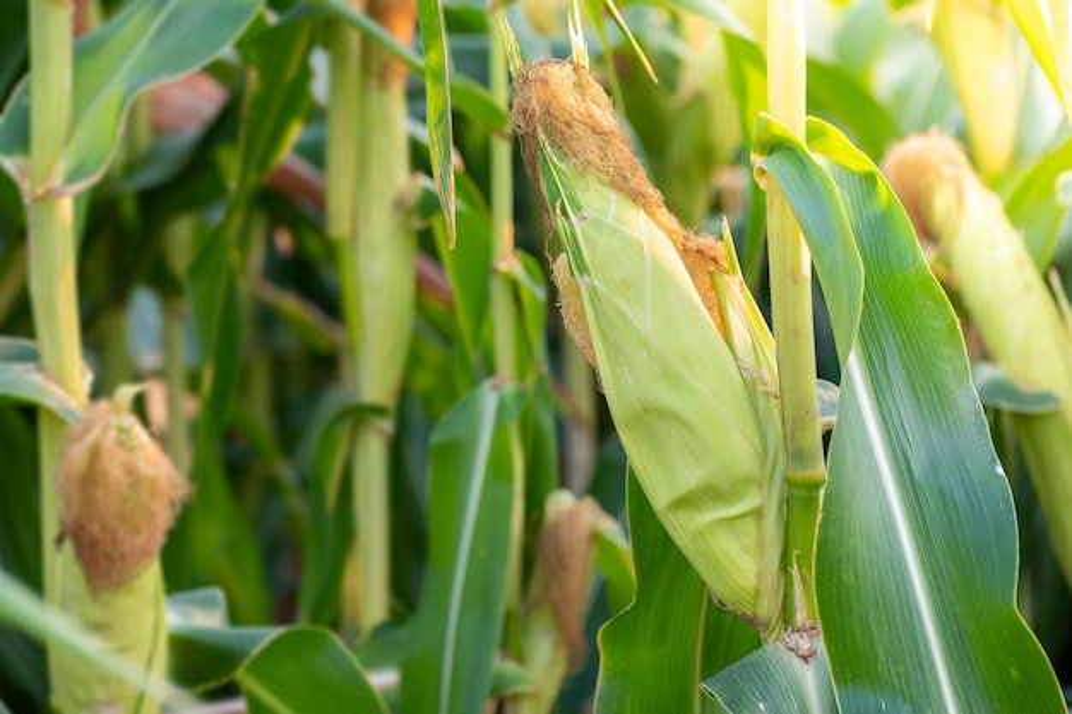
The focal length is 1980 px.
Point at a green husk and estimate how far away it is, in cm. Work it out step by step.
Location: (661, 343)
Edges: (548, 65), (780, 630)
Apparent size = sqrt((780 - 548)^2 + (630 - 65)^2) = 611 px
True size ≈ 27.3 cm
Depth = focal length * true size / apparent size = 1980 * 27.3 / 611 = 88.5 cm
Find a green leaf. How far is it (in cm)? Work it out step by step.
Location: (329, 512)
Edges: (315, 622), (345, 404)
Apparent size = sqrt((345 - 315)^2 + (622 - 404)^2) = 220 px
True size ≈ 14.4 cm
Depth = focal length * true size / apparent size = 1980 * 14.4 / 220 = 129.6 cm
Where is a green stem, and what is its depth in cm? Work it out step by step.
Location: (504, 303)
Edges: (494, 5), (519, 653)
Apparent size = sqrt((519 - 494)^2 + (653 - 5)^2) = 648 px
True size ≈ 39.1 cm
Depth = focal length * true size / apparent size = 1980 * 39.1 / 648 = 119.5 cm
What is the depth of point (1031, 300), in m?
1.095
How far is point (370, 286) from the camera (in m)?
1.245
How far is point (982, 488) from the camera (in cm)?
89.0
